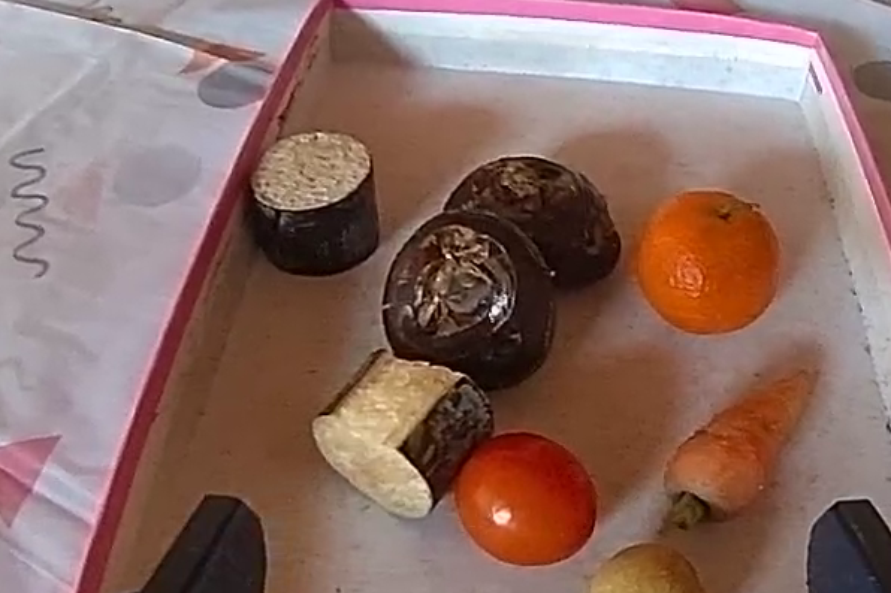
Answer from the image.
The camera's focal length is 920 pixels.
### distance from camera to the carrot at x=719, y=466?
About 200 millimeters

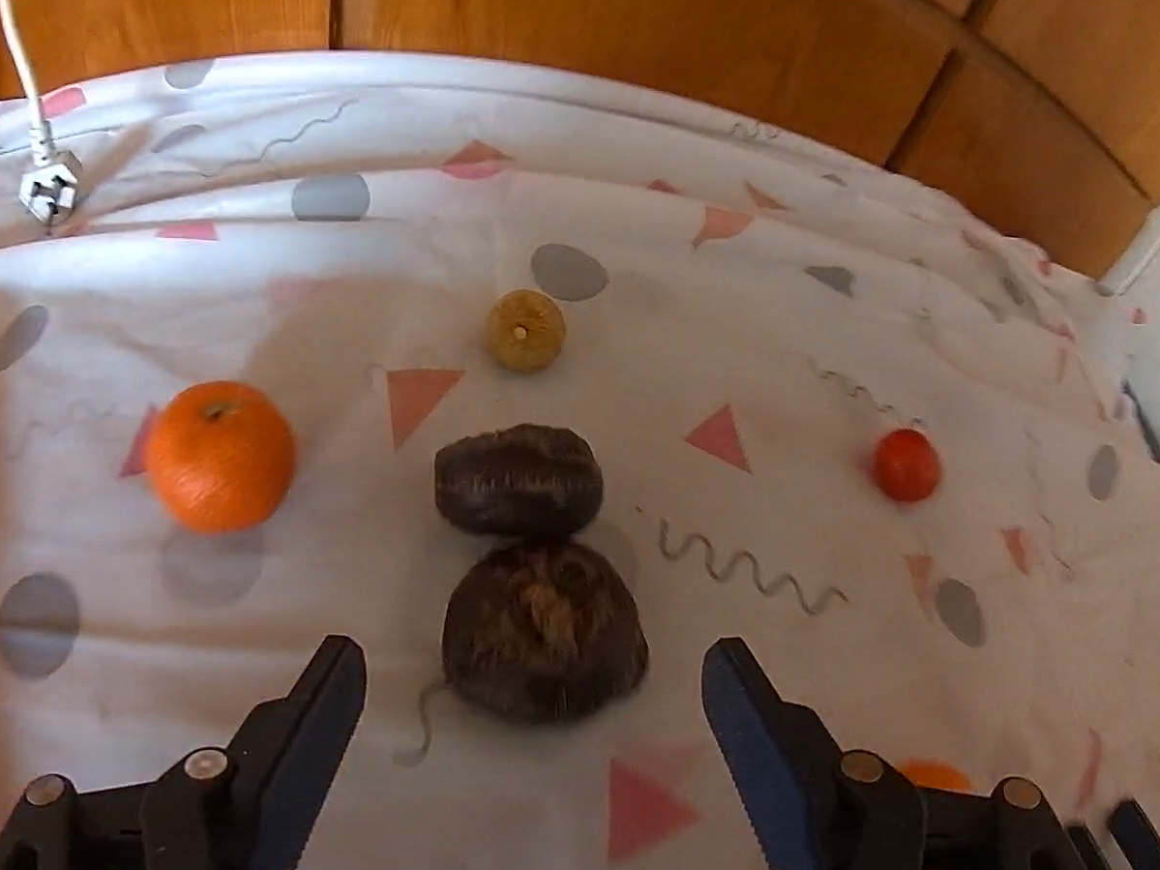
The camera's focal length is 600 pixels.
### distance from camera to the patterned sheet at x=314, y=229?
About 199 millimeters

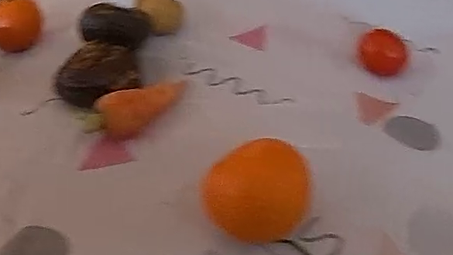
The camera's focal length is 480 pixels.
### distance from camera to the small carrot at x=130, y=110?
About 212 millimeters

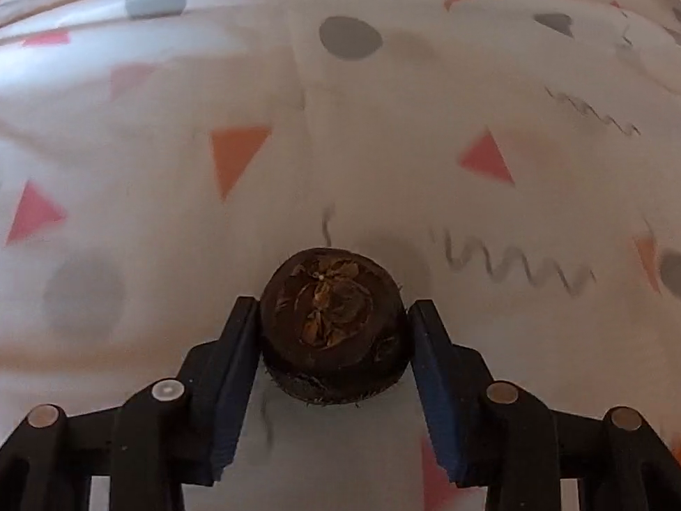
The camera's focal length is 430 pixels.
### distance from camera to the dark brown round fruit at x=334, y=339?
About 96 millimeters

